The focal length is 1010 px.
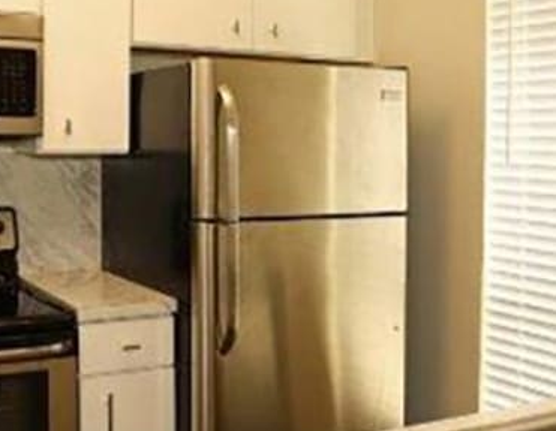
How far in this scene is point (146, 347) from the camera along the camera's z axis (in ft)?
9.60

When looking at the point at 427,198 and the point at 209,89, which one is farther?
the point at 427,198

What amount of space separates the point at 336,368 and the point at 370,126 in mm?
752

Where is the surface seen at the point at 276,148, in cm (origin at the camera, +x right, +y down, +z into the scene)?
(-1, -19, 293)

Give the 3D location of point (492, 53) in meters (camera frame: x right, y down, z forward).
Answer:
(0.68, -0.52, 3.33)

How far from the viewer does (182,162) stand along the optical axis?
2938 mm

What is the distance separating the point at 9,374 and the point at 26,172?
0.99m

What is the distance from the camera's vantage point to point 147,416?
2929 mm

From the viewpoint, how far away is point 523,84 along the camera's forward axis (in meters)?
3.23

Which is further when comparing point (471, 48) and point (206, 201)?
point (471, 48)

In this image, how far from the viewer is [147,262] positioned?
320 centimetres

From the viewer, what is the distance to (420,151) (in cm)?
361

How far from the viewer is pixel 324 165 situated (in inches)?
119

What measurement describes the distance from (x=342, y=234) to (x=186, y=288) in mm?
511

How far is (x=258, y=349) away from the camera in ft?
9.61

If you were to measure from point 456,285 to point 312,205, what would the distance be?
28.9 inches

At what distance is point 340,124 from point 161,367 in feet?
2.97

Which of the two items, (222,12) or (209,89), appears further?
(222,12)

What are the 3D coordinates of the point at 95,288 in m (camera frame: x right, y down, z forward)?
(-0.59, 0.23, 3.20)

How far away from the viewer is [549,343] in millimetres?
3141

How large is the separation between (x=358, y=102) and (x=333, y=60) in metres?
0.69
